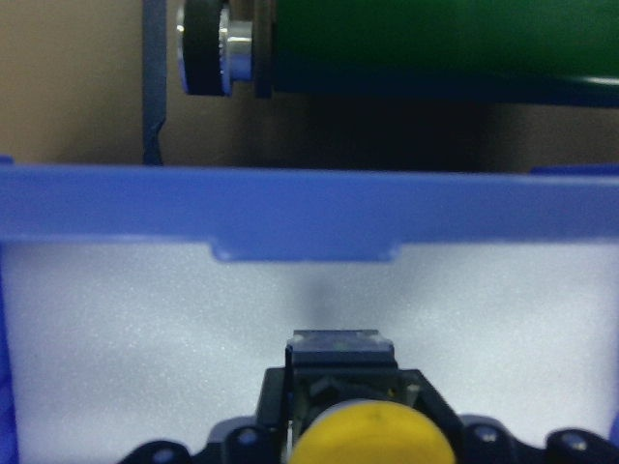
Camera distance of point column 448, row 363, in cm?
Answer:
20.5 cm
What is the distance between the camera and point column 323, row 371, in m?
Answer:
0.128 m
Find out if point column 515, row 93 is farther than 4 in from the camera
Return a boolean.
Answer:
true
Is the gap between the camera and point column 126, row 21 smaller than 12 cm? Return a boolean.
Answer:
false
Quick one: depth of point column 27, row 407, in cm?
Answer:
18.7 cm
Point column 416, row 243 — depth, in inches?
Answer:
2.9 in
